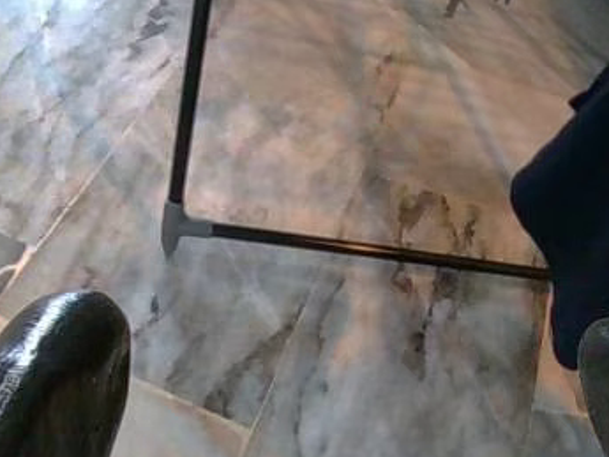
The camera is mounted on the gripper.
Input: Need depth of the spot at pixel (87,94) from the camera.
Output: roughly 94.8 cm
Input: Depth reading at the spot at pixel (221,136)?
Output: roughly 96.6 cm
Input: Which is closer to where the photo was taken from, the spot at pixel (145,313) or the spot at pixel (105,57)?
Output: the spot at pixel (145,313)
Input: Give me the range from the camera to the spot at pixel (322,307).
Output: roughly 84.8 cm
